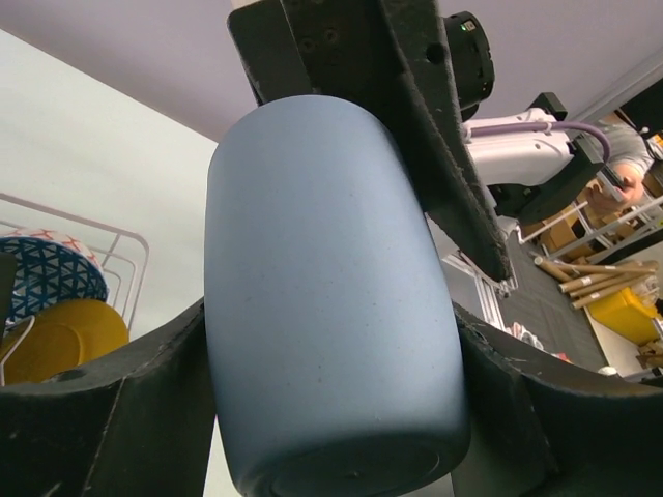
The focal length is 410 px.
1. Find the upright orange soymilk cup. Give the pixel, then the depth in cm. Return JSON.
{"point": null, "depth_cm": null}
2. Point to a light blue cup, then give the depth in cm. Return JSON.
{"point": [332, 300], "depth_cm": 9.1}
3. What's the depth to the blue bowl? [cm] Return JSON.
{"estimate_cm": 39.3}
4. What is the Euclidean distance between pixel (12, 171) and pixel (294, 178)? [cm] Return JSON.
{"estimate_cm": 53.8}
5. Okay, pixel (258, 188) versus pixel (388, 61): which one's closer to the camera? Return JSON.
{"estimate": "pixel (258, 188)"}
